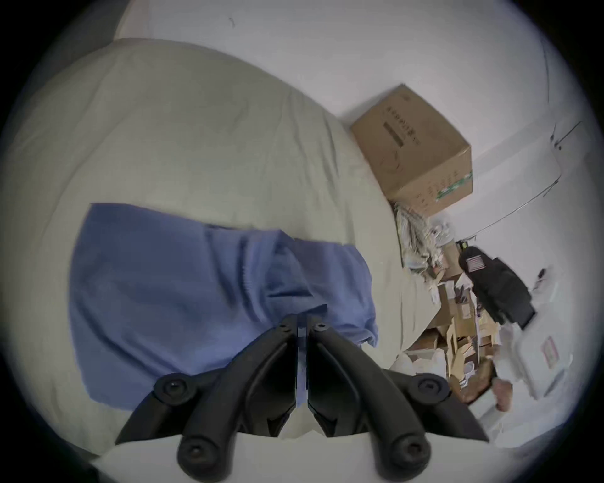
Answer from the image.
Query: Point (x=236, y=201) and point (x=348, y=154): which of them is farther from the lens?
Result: point (x=348, y=154)
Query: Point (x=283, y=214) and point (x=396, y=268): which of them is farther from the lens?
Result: point (x=396, y=268)
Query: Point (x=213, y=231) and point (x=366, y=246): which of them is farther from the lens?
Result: point (x=366, y=246)
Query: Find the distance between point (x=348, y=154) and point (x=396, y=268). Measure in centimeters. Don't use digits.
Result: forty-seven centimetres
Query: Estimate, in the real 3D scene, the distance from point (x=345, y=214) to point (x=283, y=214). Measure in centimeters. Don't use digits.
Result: nineteen centimetres
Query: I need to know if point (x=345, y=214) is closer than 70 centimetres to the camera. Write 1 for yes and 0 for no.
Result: 1
